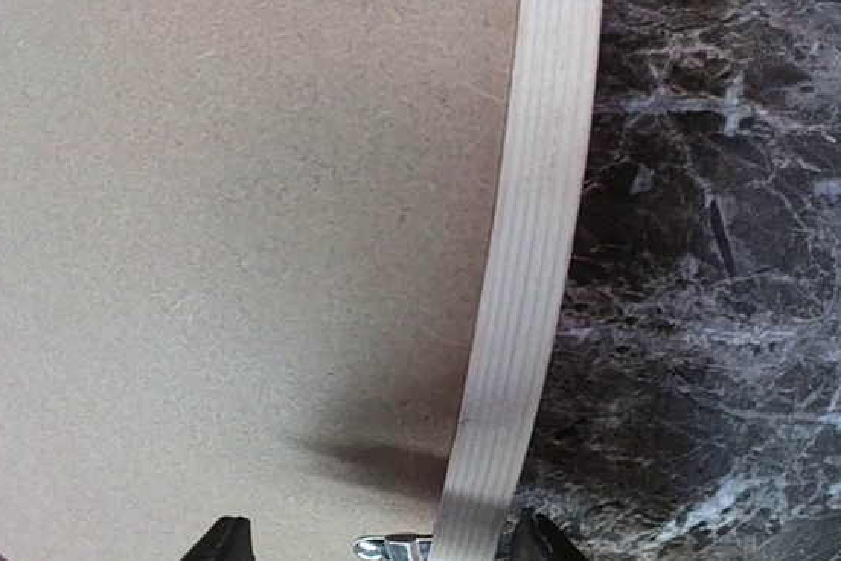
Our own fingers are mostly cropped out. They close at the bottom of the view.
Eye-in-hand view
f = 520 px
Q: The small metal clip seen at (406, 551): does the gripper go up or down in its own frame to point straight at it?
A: down
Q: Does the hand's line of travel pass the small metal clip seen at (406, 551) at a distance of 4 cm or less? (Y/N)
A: Y
